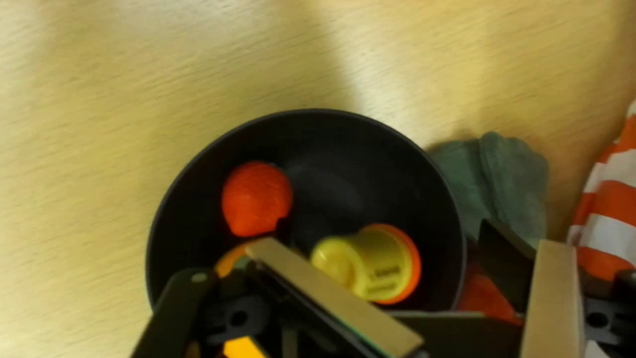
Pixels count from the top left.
[request] distance from camera to the spot at pixel (263, 142)? [cm]
[reply] Along the camera's viewing axis, the spot at pixel (263, 142) is 20.8 centimeters out.
[request] Is distance camera to the spot at pixel (385, 176) smaller than 12 centimeters?
[reply] Nope.
[request] how far away is the yellow container at (368, 263) from the camera in this shot
[cm]
[reply] From the lens, the yellow container at (368, 263) is about 18.0 centimeters away.
[request] What's farther from the viewpoint: the spot at pixel (378, 313) or the spot at pixel (30, 276)?
[reply] As for the spot at pixel (378, 313) and the spot at pixel (30, 276), the farther away is the spot at pixel (30, 276).
[request] From this vantage point, how far off is the spot at pixel (480, 160)? [cm]
[reply] Relative to the camera, the spot at pixel (480, 160) sits at a depth of 24.3 centimeters.
[request] Is the spot at pixel (473, 22) nearer to the camera than the spot at pixel (298, 112), or the other way round?
[reply] Checking the spot at pixel (298, 112) against the spot at pixel (473, 22), the one with less depth is the spot at pixel (298, 112).
[request] distance from the spot at pixel (378, 313) to the yellow container at (368, 263)? [cm]
[reply] The 3D distance between the spot at pixel (378, 313) and the yellow container at (368, 263) comes to 9.7 centimeters.
